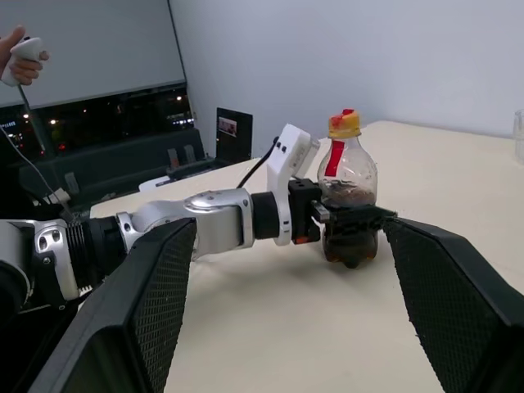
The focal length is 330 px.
### if the fingers only open to 0.5 inches, is the yellow cap at (345, 126) too wide for them? Return JSON.
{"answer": true}

### What is the camera-frame offset (left/right, up/down, forward/back) of the bottle at (348, 175) relative to the yellow cap at (345, 126)? Measure in inches. Round it. Count right and up and forward as positive. Return JSON.
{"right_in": 0, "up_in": -2, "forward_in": 0}

